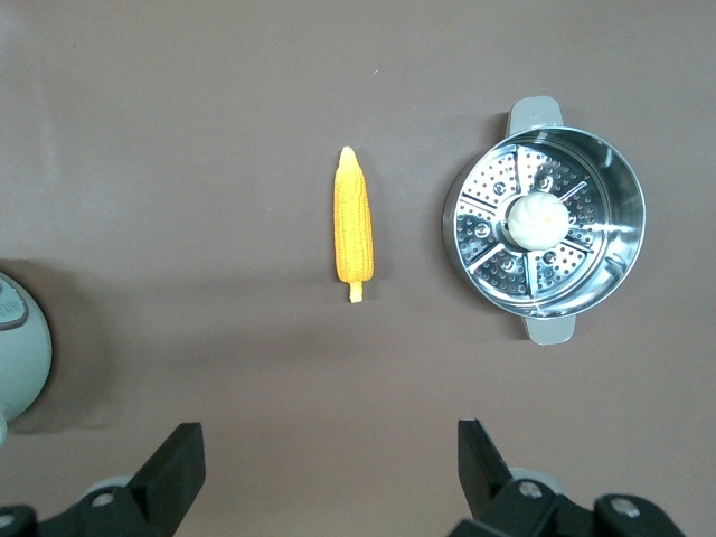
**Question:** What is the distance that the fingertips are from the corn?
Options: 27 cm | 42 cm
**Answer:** 42 cm

